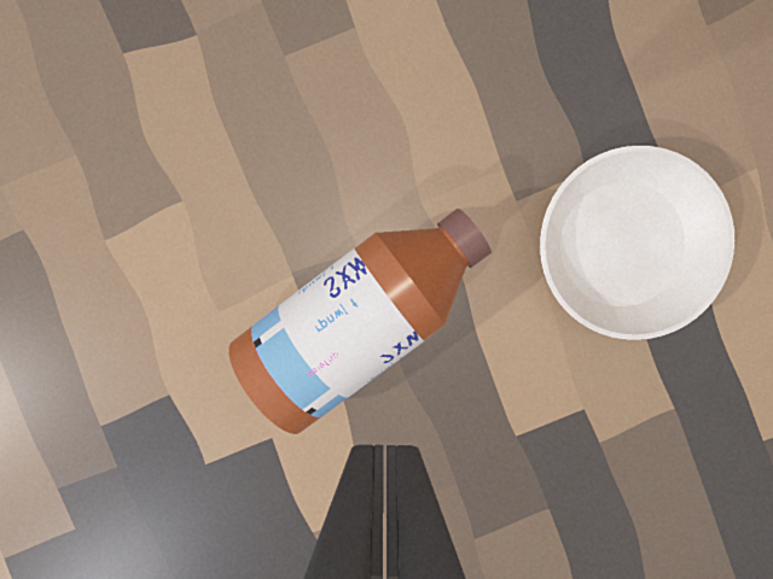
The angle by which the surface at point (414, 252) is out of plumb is 50 degrees.
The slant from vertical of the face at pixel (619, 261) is 90 degrees.
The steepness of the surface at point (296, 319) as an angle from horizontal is 39 degrees.
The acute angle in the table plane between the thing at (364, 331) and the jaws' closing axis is 38 degrees.
